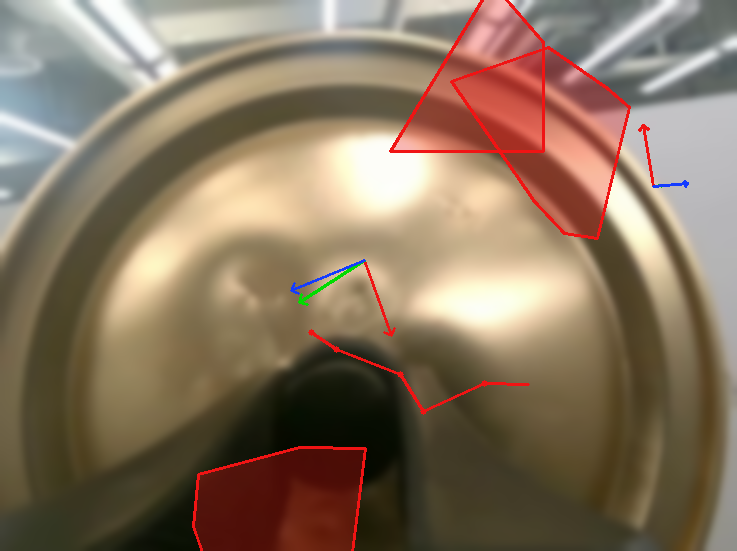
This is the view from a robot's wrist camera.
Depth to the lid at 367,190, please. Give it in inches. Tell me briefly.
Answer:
I'd estimate 6.1 inches.
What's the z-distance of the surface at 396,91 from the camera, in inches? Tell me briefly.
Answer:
Looks like 6.0 inches.
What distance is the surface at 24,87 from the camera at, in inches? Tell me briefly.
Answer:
It's roughly 129.2 inches from the lens.
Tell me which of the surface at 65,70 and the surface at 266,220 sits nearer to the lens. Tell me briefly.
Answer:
The surface at 266,220 is the nearer one.
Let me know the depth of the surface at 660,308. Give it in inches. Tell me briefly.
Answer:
Roughly 5.6 inches.
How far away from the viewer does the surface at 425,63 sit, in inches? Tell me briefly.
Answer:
Estimated at 6.0 inches.
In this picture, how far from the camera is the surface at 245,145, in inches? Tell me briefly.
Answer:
6.2 inches or so.
